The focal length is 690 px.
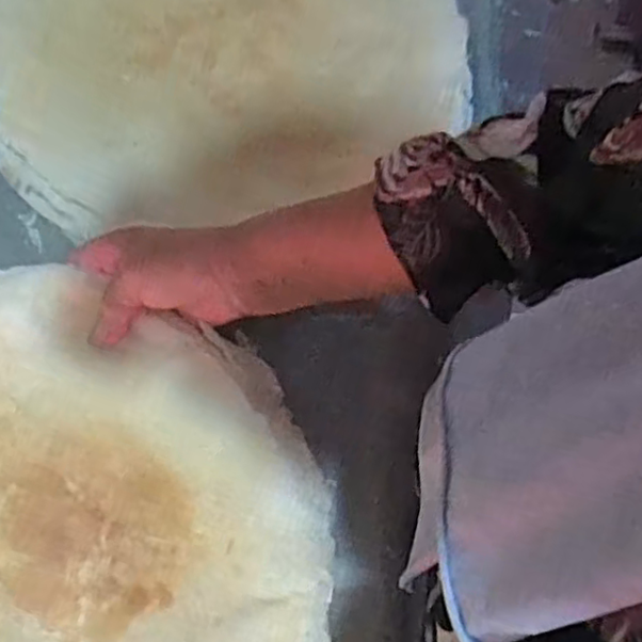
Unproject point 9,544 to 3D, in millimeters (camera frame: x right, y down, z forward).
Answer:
(-192, 137, 393)

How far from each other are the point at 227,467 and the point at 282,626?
103mm

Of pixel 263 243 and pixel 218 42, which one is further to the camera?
pixel 218 42

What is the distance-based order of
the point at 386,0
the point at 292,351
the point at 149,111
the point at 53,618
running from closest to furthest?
the point at 53,618 → the point at 292,351 → the point at 149,111 → the point at 386,0

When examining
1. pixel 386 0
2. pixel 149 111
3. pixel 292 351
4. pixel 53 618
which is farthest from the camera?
pixel 386 0

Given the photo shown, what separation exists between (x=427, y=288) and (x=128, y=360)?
0.189 metres

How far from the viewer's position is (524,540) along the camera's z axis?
253 mm

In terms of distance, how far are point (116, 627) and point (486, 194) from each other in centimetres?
32.0

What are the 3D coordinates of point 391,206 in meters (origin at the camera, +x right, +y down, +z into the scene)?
(0.036, -0.059, 0.390)

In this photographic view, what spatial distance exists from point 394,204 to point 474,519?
0.589ft

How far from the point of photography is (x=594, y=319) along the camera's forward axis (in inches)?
10.76

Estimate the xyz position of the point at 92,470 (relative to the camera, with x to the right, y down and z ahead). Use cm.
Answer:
(-14.5, 9.5, 41.6)

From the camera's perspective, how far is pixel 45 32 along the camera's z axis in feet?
1.774

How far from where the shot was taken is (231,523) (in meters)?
0.420

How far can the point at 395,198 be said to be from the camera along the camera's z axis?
39.2cm

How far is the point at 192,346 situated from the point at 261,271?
0.066 m

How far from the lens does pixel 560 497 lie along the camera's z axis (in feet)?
0.787

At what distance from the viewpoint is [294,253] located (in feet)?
1.362

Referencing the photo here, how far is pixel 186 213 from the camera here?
520 mm

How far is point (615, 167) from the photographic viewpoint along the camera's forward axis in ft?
1.085

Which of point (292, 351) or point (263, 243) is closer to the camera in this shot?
point (263, 243)

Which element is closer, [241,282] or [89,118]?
[241,282]

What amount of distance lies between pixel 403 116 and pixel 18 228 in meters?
0.307
